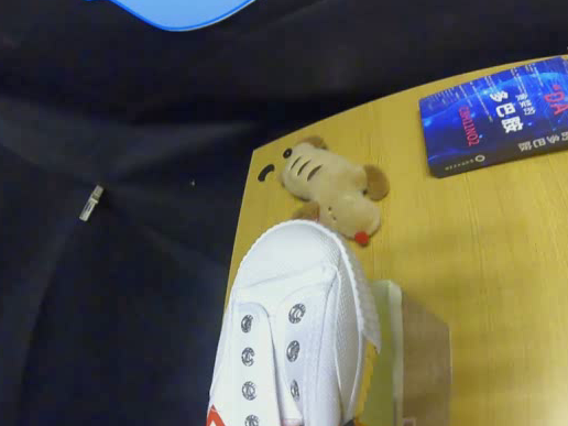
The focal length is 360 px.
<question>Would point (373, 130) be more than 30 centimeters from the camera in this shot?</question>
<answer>yes</answer>
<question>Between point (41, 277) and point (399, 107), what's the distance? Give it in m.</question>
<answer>approx. 0.918 meters</answer>
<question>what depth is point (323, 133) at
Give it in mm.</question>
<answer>approx. 740 millimeters</answer>
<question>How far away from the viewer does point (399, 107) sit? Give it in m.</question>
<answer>approx. 0.635 meters</answer>
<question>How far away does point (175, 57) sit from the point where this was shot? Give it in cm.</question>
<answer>approx. 68.1 centimeters</answer>
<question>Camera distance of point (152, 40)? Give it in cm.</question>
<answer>approx. 63.2 centimeters</answer>
